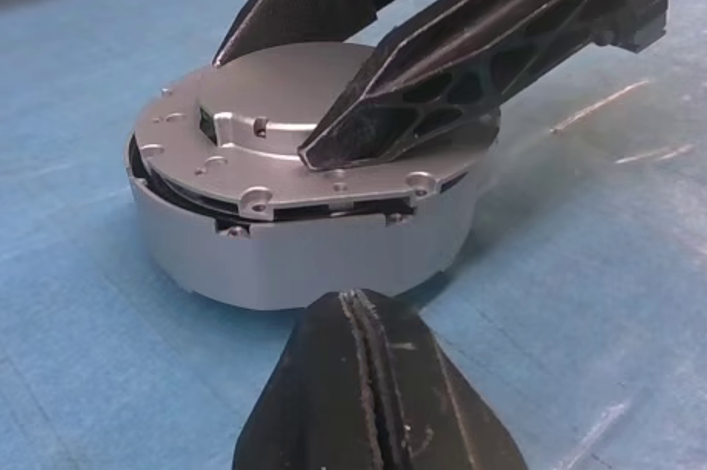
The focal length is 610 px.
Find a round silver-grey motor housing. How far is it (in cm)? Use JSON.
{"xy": [251, 229], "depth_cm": 12.6}
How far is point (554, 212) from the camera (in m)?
0.19
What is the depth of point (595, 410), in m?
0.13
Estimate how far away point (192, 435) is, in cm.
13.1
